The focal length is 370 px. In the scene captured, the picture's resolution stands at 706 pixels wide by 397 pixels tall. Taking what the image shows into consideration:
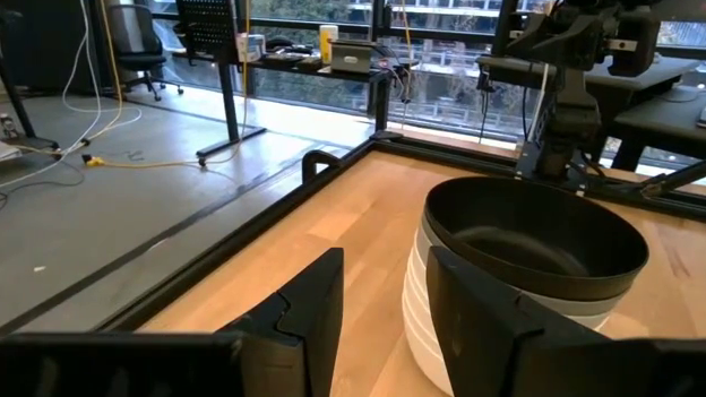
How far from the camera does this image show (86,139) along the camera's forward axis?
2942 mm

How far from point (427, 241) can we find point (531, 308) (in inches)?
8.10

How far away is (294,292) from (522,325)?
1.69 inches

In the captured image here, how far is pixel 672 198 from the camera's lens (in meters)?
0.624

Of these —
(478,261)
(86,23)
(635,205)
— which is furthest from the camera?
(86,23)

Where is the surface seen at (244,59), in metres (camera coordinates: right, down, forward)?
(-0.649, -0.835, 2.198)

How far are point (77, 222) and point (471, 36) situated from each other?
306.6 cm

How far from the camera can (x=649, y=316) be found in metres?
0.406

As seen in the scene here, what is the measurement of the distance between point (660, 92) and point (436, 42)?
7.575 feet

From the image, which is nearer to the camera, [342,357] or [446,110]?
[342,357]

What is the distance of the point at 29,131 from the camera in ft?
9.012

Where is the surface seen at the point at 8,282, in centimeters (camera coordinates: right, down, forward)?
(-148.6, 36.1, 156.4)

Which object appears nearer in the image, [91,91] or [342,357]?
[342,357]

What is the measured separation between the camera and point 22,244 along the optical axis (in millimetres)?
1790

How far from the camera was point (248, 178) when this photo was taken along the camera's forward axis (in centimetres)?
250.8

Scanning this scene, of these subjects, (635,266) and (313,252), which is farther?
(313,252)

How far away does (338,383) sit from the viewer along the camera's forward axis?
319mm

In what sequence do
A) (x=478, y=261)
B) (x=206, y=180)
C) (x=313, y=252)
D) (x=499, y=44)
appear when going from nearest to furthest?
(x=478, y=261) → (x=313, y=252) → (x=499, y=44) → (x=206, y=180)

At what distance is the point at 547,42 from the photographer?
1.439ft

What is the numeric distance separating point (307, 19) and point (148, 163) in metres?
1.929

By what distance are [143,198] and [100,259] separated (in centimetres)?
59.0

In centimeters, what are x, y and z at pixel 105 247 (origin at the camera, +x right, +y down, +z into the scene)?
(-122.9, 24.2, 180.5)

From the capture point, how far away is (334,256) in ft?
0.322
